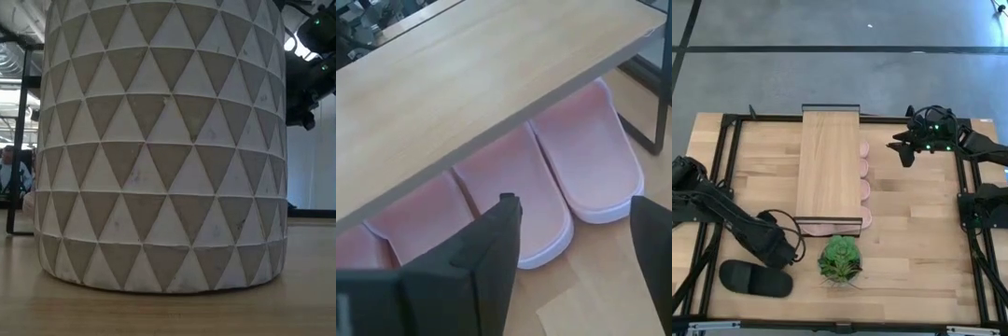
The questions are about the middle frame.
required gripper move to reach the plank at (435, 84):
left by 0.101 m, up by 0.033 m and forward by 0.156 m
